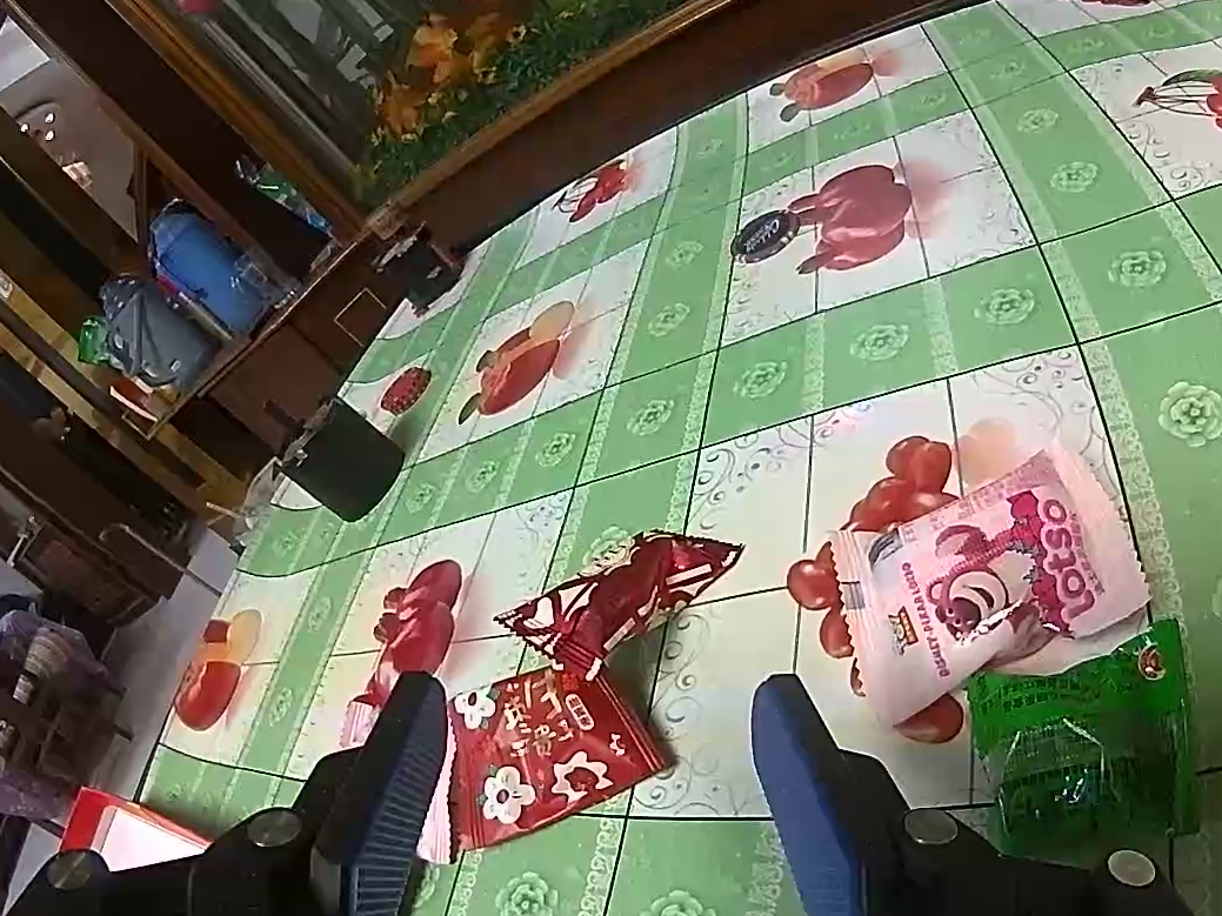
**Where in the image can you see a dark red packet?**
column 620, row 592

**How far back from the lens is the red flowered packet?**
20.5 cm

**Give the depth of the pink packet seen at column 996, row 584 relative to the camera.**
14.1 cm

